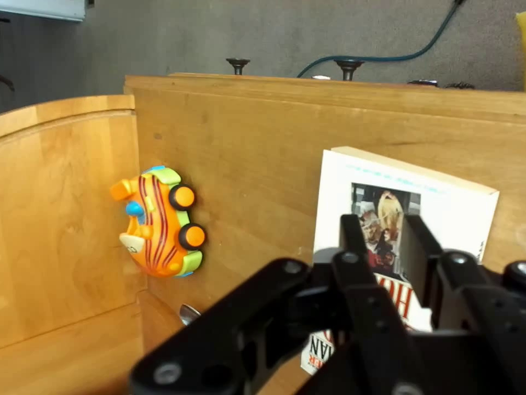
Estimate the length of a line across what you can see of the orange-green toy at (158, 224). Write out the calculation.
Actual span ≈ 11.5 cm
Edge pixels: (144, 172), (173, 276)
Span in pixels = √((173 − 144)² + (276 − 172)²) = 108 px
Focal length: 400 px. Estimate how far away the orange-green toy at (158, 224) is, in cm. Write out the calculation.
Distance = focal length × actual span / span in pixels = 400 × 11.5 / 108 = 42.6 cm
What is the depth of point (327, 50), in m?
1.238
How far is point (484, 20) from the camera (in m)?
0.894
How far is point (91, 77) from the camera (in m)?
2.798
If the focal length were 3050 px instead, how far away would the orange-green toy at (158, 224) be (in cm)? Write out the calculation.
Distance = focal length × actual span / span in pixels = 3050 × 11.5 / 108 = 324.8 cm
